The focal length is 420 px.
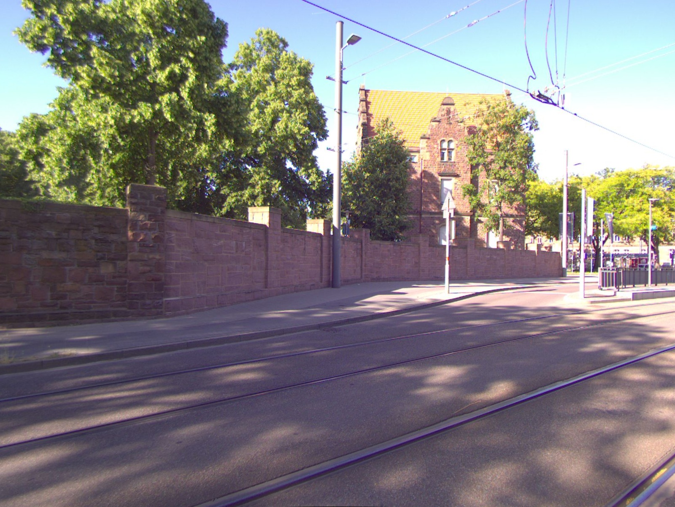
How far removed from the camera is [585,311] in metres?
12.1

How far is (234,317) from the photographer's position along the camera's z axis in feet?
29.4

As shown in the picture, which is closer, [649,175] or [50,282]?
[50,282]

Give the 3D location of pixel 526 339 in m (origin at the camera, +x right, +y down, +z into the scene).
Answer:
(3.58, 1.56, 7.85)

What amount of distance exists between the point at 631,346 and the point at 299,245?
34.2 ft

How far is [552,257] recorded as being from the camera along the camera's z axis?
36.2 metres

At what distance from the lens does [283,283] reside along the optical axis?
1401 centimetres

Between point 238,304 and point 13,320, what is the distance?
15.1 ft

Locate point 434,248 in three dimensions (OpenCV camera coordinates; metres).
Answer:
(5.92, -0.32, 25.39)

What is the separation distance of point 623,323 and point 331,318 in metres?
6.98

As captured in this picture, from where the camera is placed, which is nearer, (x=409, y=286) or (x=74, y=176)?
(x=74, y=176)

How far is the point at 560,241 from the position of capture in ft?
119

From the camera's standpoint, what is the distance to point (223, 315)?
9193mm

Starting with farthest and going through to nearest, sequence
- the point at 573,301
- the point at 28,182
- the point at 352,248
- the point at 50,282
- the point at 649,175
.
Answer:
the point at 28,182 > the point at 649,175 > the point at 352,248 > the point at 573,301 > the point at 50,282

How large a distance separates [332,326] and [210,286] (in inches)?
140

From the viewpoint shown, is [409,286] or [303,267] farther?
[409,286]

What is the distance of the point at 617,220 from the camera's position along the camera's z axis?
47571 mm

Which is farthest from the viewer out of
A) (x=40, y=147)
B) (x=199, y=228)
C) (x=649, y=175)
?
(x=649, y=175)

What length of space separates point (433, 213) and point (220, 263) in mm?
35223

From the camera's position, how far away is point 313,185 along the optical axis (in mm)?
33643

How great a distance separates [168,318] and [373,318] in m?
4.63

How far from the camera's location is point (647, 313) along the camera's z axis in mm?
11687

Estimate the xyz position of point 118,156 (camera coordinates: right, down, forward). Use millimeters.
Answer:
(-10485, -4478, 20019)
